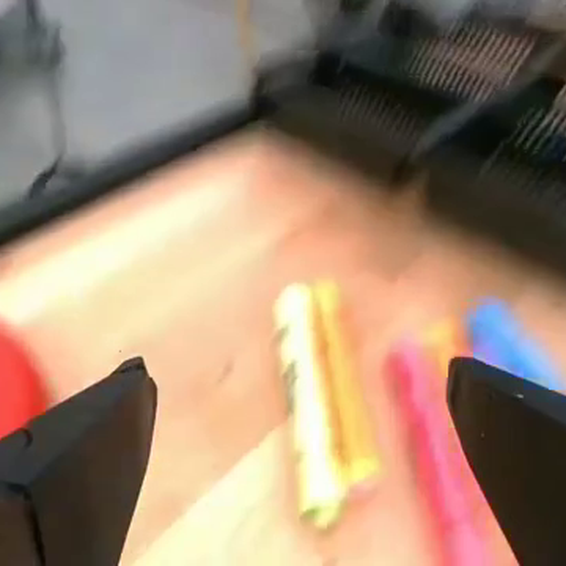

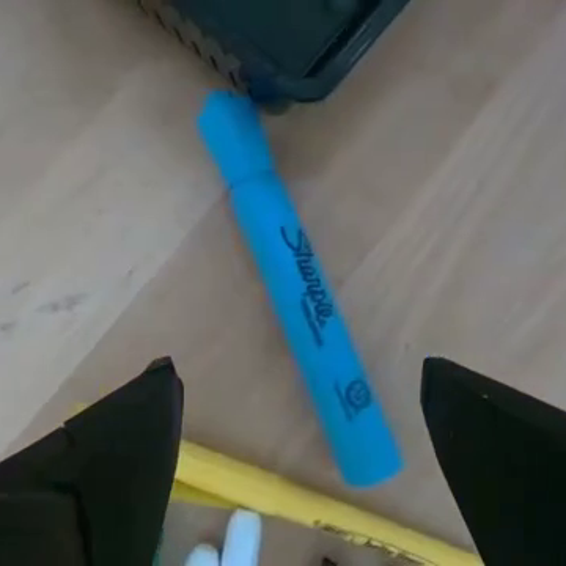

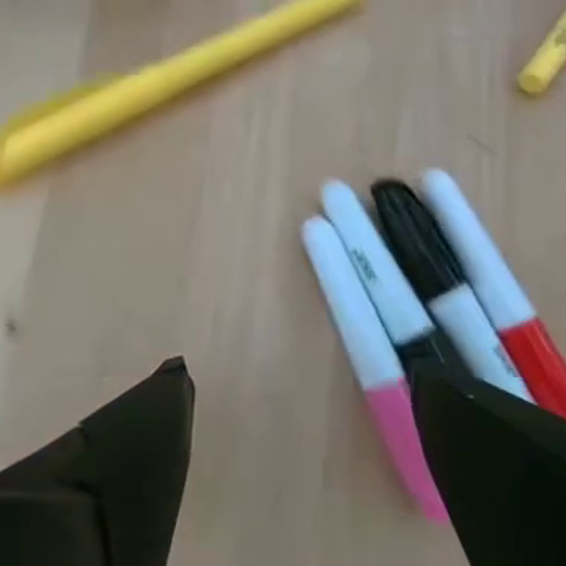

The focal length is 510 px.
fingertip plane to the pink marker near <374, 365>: 2.5 centimeters
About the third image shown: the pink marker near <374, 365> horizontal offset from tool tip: right 2.3 centimeters
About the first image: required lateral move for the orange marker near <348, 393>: right
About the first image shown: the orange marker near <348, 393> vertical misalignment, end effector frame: down 8.0 centimeters
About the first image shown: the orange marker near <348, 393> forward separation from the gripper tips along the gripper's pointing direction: 12.4 centimeters
